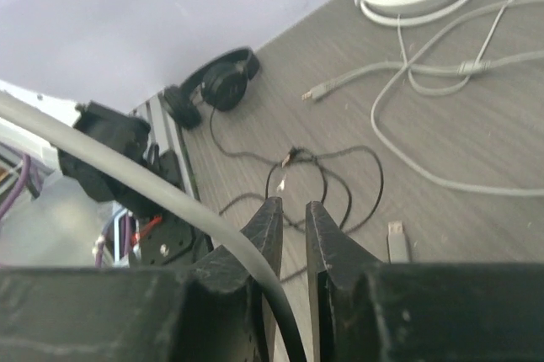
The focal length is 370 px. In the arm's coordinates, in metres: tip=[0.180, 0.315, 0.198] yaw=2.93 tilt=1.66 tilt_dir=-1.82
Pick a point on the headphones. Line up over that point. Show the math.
Headphones: pixel (221, 79)
Going straight down, the gripper lands at: (392, 348)
Gap right in the image ≈ -0.157 m
Gap up in the image ≈ 0.351 m
Image right, in the arm's axes = (cos(yaw), sin(yaw)) = (cos(2.93), sin(2.93)) = (-0.978, 0.210)
Image up, in the arm's axes = (-sin(yaw), cos(yaw)) = (-0.210, -0.978)
Move = gap right × image right + gap up × image up = -0.157 × (-0.978, 0.210) + 0.351 × (-0.210, -0.978) = (0.080, -0.376) m
New position = tip + move = (0.180, 0.315) + (0.080, -0.376) = (0.260, -0.061) m
Distance to move = √(0.080² + (-0.376)²) = 0.384 m
Lined up already (within 0.02 m)? 0.384 ≥ 0.02, so no
